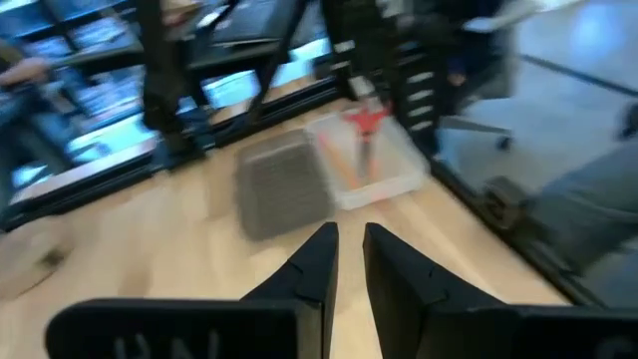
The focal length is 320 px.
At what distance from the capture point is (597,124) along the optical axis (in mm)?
1597

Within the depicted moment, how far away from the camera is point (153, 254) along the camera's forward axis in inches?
19.18

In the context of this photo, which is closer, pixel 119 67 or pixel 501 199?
pixel 501 199

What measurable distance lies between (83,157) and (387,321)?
2622 mm

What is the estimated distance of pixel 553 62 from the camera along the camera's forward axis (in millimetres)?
2096

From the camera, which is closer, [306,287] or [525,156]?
[306,287]

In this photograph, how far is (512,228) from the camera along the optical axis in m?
0.36

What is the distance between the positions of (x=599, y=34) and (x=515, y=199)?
273.2 cm

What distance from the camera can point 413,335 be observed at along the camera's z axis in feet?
0.21

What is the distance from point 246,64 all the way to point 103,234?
1.859ft

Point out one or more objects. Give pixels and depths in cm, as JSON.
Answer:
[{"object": "lid", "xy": [284, 184], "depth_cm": 52.7}]

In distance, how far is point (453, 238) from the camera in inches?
15.44

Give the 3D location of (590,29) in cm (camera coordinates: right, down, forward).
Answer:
(191.6, -109.3, 227.8)

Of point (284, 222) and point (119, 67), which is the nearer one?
point (284, 222)

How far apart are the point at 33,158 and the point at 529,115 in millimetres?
2861

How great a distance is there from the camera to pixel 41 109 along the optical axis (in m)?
1.85

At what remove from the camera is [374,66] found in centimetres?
42.4

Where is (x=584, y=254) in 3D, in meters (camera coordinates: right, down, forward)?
(0.272, 0.075, 0.330)
